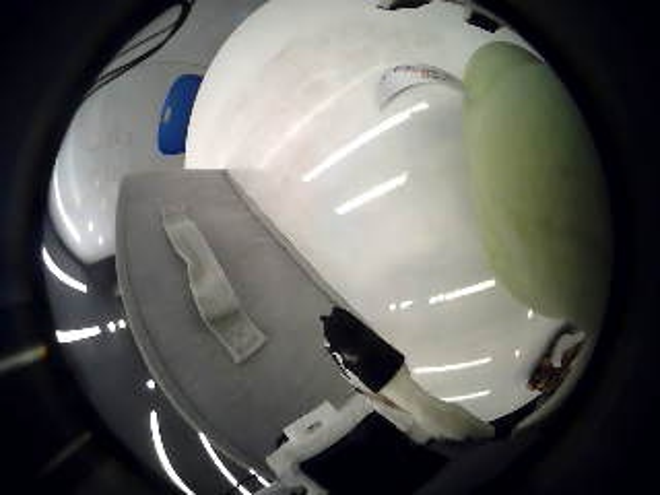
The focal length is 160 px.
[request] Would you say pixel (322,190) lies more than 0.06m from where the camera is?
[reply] Yes
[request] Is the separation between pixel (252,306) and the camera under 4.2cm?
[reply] No
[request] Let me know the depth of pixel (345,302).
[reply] 15.4cm
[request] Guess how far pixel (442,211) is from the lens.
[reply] 9.1cm
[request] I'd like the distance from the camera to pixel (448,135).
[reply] 7.2cm
